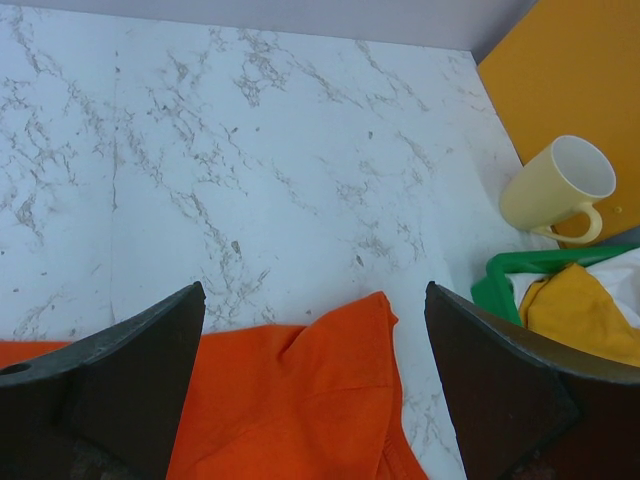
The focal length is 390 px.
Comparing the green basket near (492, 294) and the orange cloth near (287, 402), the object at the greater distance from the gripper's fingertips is the green basket.
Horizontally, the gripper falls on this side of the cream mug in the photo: left
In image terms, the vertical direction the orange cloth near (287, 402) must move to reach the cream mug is up.
